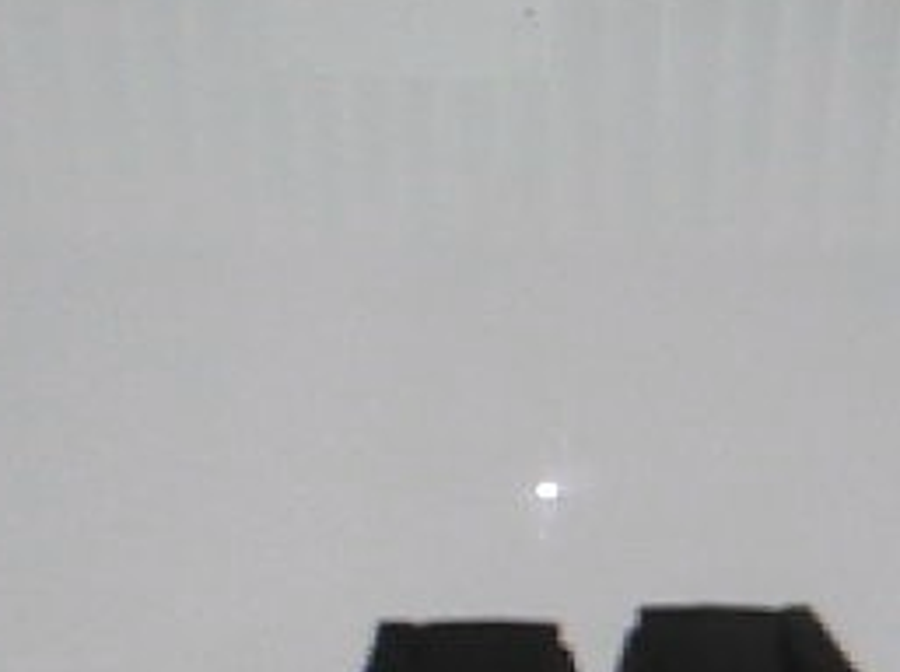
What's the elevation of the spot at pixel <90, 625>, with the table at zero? 0.0 in
